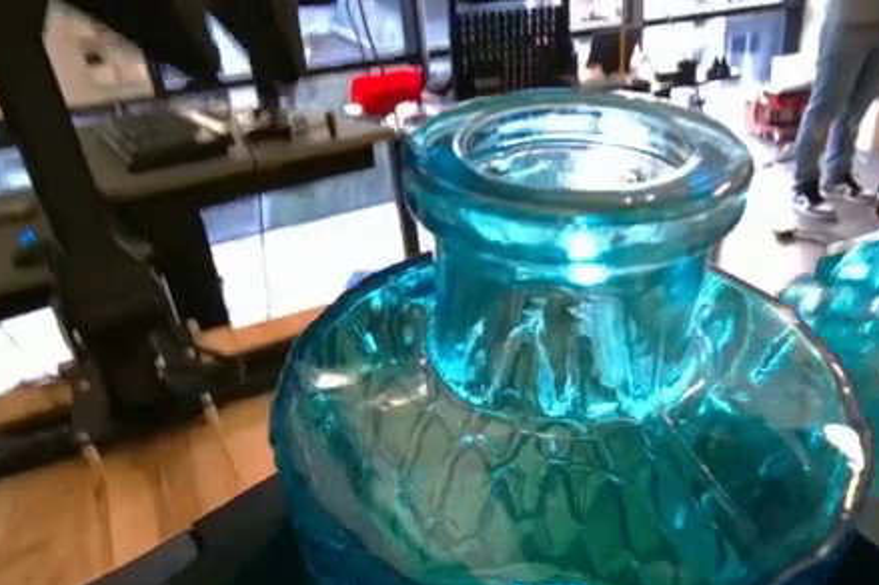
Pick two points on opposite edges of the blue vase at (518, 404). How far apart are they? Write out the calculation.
Physical size: about 6.7 cm
Endpoints: (275, 404), (853, 404)
Size in pixels = 853 - 275 = 578 px
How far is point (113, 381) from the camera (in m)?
0.592
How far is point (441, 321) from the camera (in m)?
0.072
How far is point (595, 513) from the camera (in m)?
0.064
